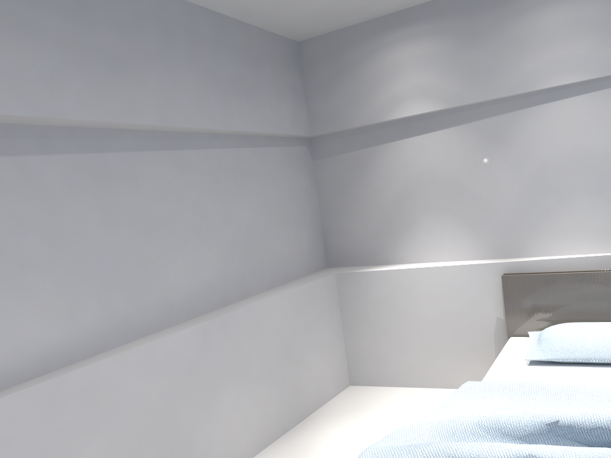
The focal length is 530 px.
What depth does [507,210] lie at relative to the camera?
3.66m

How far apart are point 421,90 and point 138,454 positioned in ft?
9.57

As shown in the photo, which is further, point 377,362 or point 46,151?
point 377,362

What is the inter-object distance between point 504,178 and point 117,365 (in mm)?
2721

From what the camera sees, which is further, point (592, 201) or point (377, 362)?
point (377, 362)

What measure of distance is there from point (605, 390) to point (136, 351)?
7.12 feet

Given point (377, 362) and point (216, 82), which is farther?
point (377, 362)

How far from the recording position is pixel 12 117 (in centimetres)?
217

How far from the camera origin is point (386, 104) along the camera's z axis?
3927 mm

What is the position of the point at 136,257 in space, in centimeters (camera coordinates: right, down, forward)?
(-89, 15, 279)

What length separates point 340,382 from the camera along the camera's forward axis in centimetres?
405

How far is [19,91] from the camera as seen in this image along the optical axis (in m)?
2.16

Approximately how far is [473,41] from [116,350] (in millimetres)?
2947

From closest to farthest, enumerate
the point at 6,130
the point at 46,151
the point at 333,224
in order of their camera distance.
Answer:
the point at 6,130 → the point at 46,151 → the point at 333,224

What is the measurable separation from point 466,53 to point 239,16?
1552 millimetres

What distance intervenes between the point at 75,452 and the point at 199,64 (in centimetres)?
216

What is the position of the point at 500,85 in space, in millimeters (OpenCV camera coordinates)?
(1301, -955, 3523)

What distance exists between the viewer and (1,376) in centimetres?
216

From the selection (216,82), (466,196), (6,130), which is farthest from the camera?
(466,196)

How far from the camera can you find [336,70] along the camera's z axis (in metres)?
4.09

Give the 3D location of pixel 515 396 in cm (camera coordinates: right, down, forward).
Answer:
(96, 77, 243)

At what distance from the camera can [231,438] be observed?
10.0 feet

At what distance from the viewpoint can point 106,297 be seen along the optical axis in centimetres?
261
